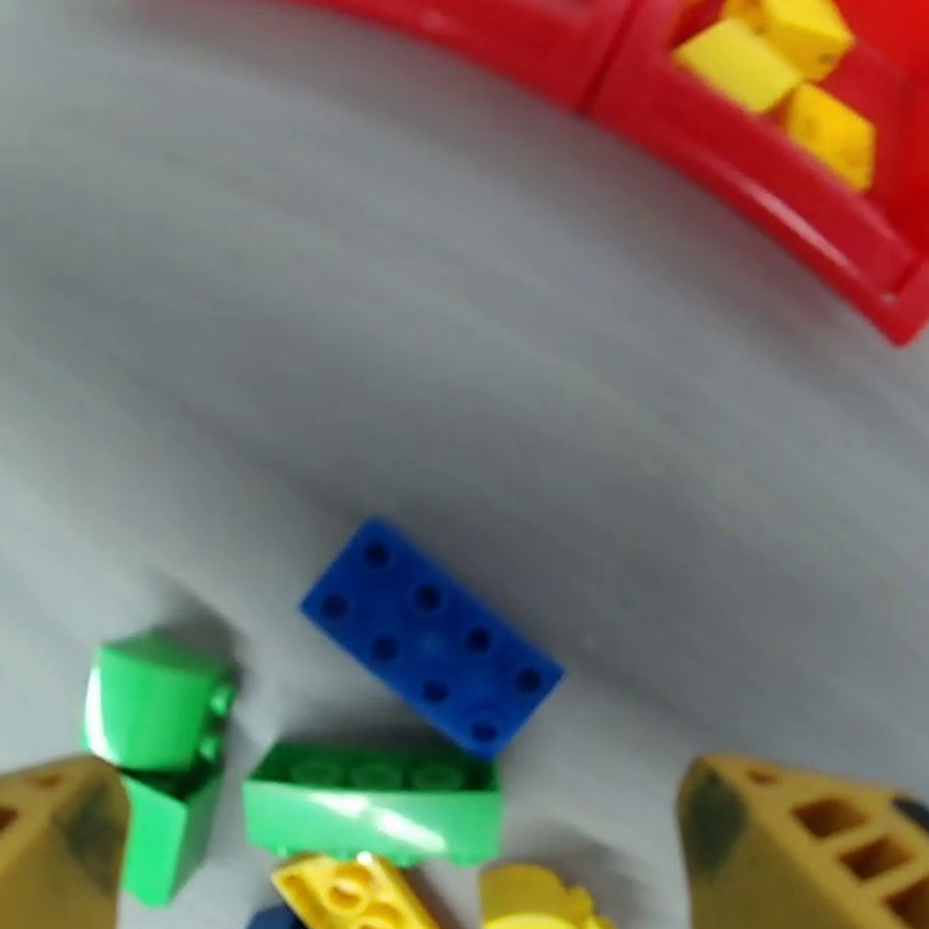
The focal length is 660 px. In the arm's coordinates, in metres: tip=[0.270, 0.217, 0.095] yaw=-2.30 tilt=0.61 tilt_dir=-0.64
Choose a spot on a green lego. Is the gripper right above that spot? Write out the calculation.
Green lego: pixel (339, 803)
Spot straight below the gripper: (438, 711)
Gap right in the picture ≈ -0.023 m
Gap up in the picture ≈ -0.022 m
Picture right, in the arm's axes = (cos(yaw), sin(yaw)) = (cos(-2.30), sin(-2.30)) = (-0.666, -0.746)
Picture up, in the arm's axes = (-sin(yaw), cos(yaw)) = (0.746, -0.666)
Move = gap right * picture right + gap up * picture up = -0.023 * (-0.666, -0.746) + (-0.022) * (0.746, -0.666) = (-0.001, 0.032) m
New position = tip + move = (0.270, 0.217) + (-0.001, 0.032) = (0.269, 0.249) m
Distance to move = sqrt((-0.001)^2 + 0.032^2) = 0.032 m
Lined up (within 0.02 m)? 0.032 >= 0.02, so no
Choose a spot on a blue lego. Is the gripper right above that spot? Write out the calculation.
Blue lego: pixel (383, 601)
Spot straight below the gripper: (438, 711)
Gap right in the picture ≈ -0.013 m
Gap up in the picture ≈ 0.028 m
Picture right, in the arm's axes = (cos(yaw), sin(yaw)) = (cos(-2.30), sin(-2.30)) = (-0.666, -0.746)
Picture up, in the arm's axes = (-sin(yaw), cos(yaw)) = (0.746, -0.666)
Move = gap right * picture right + gap up * picture up = -0.013 * (-0.666, -0.746) + 0.028 * (0.746, -0.666) = (0.030, -0.009) m
New position = tip + move = (0.270, 0.217) + (0.030, -0.009) = (0.300, 0.208) m
Distance to move = sqrt(0.030^2 + (-0.009)^2) = 0.031 m
Lined up (within 0.02 m)? 0.031 >= 0.02, so no
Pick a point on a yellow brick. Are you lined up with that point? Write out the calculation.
Yellow brick: pixel (725, 53)
Spot straight below the gripper: (438, 711)
Gap right in the picture ≈ 0.096 m
Gap up in the picture ≈ 0.187 m
Picture right, in the arm's axes = (cos(yaw), sin(yaw)) = (cos(-2.30), sin(-2.30)) = (-0.666, -0.746)
Picture up, in the arm's axes = (-sin(yaw), cos(yaw)) = (0.746, -0.666)
Move = gap right * picture right + gap up * picture up = 0.096 * (-0.666, -0.746) + 0.187 * (0.746, -0.666) = (0.076, -0.196) m
New position = tip + move = (0.270, 0.217) + (0.076, -0.196) = (0.346, 0.021) m
Distance to move = sqrt(0.076^2 + (-0.196)^2) = 0.210 m
Lined up (within 0.02 m)? 0.210 >= 0.02, so no
